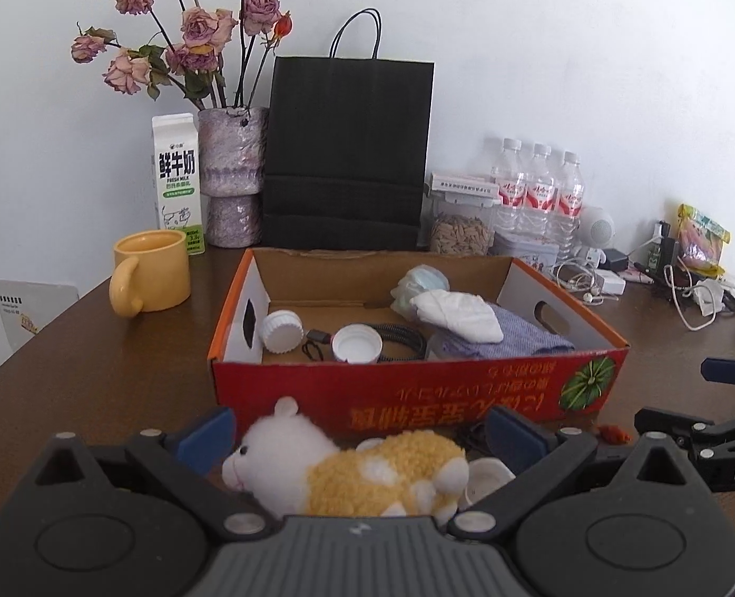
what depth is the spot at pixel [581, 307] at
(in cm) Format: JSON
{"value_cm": 34.7}

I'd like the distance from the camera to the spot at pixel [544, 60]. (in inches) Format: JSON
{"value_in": 23.2}

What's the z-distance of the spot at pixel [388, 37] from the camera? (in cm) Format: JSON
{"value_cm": 59.0}

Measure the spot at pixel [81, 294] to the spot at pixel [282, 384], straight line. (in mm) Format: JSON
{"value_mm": 889}

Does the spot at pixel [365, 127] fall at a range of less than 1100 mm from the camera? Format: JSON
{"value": true}

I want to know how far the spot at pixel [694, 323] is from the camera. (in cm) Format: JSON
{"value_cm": 51.7}

